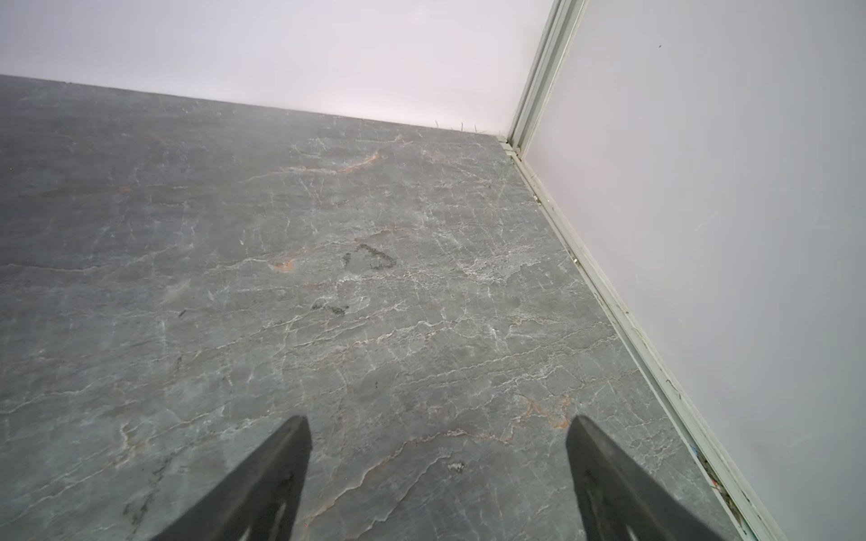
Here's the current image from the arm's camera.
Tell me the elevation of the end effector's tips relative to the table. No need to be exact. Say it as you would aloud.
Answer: one hundred eighteen millimetres
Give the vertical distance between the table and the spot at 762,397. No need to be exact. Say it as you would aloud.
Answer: twenty-eight millimetres
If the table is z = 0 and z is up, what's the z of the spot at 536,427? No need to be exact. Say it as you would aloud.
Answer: zero millimetres
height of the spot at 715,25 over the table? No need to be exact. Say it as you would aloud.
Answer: two hundred twenty millimetres
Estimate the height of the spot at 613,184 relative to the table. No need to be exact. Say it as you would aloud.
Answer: sixty-six millimetres
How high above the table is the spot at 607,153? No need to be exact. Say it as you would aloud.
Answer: eighty-five millimetres
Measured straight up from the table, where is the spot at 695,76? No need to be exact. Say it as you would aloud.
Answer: one hundred eighty-four millimetres
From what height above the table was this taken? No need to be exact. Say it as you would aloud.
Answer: two hundred nineteen millimetres
